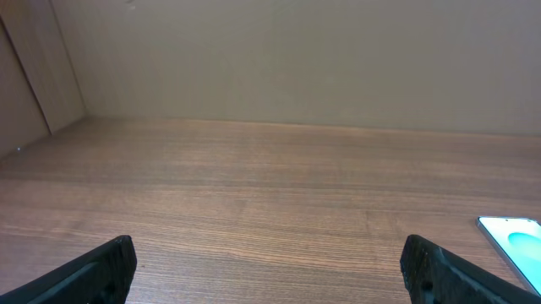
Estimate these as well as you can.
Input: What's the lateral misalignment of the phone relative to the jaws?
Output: For the phone: 29.0 cm to the right.
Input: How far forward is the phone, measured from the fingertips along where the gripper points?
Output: Roughly 18.1 cm.
